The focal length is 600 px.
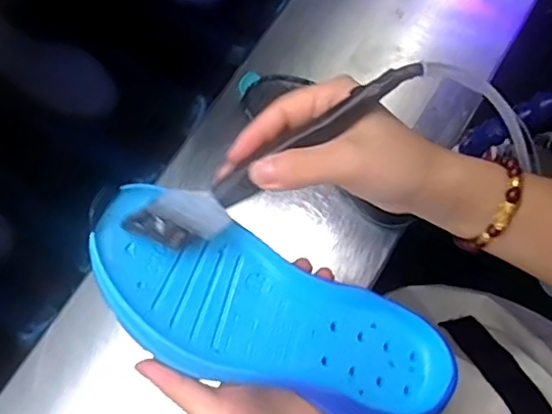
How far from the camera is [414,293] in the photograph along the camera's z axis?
0.588 m

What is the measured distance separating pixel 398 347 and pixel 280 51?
36.5 cm

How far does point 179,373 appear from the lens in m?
0.331

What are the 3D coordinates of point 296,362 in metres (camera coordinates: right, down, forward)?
(0.012, 0.090, 0.347)

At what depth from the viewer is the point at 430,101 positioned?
64.0cm

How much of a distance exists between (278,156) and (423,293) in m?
0.329

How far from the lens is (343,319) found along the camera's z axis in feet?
1.203

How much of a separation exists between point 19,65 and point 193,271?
0.428m

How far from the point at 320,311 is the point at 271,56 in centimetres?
34.6

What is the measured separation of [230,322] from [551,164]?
17.14 inches

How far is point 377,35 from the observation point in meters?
0.645

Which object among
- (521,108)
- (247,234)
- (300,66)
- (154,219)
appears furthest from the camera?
(300,66)

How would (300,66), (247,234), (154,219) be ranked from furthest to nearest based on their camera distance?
1. (300,66)
2. (247,234)
3. (154,219)

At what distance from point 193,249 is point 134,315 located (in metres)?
0.053

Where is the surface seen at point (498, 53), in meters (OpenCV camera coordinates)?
(0.249, -0.172, 0.662)

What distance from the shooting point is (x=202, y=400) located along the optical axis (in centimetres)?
33.1

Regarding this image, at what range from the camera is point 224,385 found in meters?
0.340

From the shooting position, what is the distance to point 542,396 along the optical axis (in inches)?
16.61

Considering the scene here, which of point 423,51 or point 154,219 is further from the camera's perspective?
point 423,51

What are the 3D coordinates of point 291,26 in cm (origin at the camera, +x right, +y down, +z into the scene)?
(1.7, -19.1, 63.2)

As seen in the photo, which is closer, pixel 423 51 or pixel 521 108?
pixel 521 108

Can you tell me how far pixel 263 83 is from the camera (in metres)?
0.608

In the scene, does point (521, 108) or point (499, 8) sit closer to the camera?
point (521, 108)
